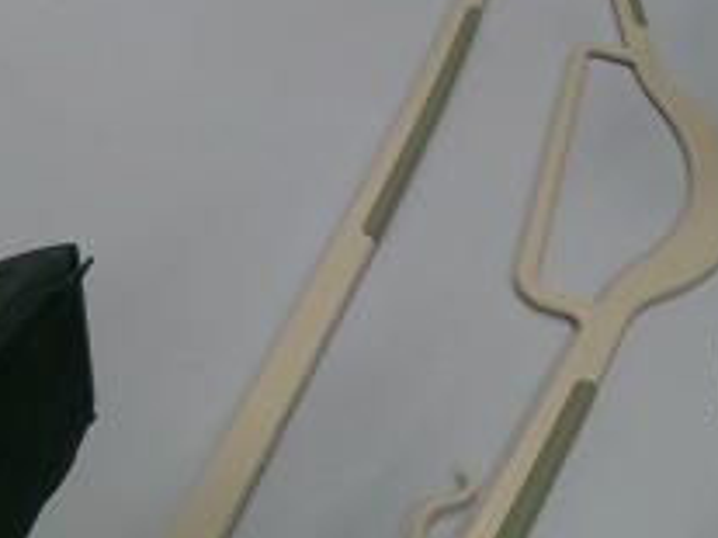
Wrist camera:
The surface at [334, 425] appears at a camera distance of 19.6cm.
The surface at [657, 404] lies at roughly 21.1cm from the camera.
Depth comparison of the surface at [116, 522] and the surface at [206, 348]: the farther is the surface at [206, 348].
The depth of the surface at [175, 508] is 17.7cm.
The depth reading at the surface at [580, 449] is 19.9cm.
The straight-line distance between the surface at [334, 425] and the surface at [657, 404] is 8.9cm.
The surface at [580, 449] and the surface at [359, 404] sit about 5.9cm from each other.
